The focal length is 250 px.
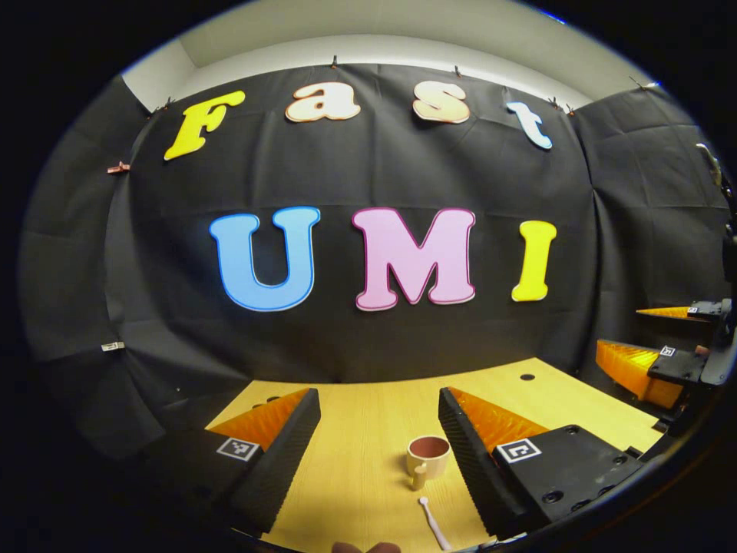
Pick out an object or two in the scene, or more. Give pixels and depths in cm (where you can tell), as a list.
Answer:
- worktop (368, 461): 37.8 cm
- toothbrush (434, 523)
- cup (427, 458)

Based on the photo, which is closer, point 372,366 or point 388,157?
point 388,157

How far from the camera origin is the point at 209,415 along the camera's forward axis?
2.041ft

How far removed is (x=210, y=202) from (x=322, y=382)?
0.743 metres

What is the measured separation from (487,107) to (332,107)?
1.745ft

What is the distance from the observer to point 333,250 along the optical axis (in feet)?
2.125

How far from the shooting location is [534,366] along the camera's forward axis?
0.699 meters

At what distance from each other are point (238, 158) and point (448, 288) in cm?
77.1

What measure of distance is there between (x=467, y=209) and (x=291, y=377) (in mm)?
798

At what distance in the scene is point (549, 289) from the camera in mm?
662

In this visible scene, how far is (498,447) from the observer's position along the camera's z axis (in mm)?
61

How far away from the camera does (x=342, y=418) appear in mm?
555

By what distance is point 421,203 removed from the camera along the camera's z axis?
2.072 ft

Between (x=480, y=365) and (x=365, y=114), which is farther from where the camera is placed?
(x=480, y=365)

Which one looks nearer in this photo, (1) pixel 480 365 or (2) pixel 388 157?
(2) pixel 388 157

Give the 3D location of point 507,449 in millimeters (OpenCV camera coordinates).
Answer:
(50, 72, 57)

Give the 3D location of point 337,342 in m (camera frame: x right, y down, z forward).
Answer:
(-0.092, 0.216, 0.688)

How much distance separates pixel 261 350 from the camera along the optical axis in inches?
26.97
